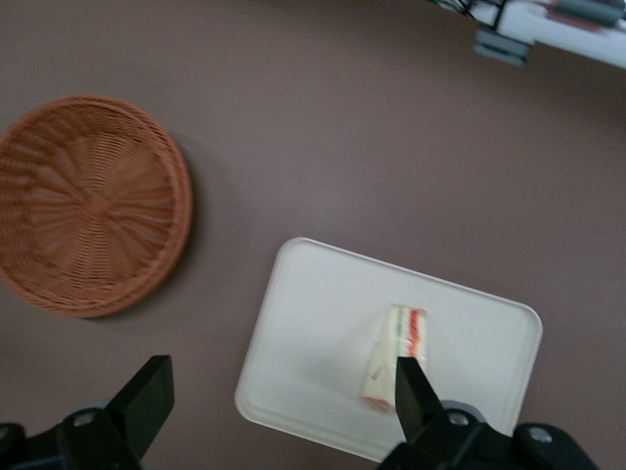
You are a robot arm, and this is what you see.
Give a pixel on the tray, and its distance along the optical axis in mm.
<313, 323>, 534 mm

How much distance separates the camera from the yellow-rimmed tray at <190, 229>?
This photo doesn't show any yellow-rimmed tray.

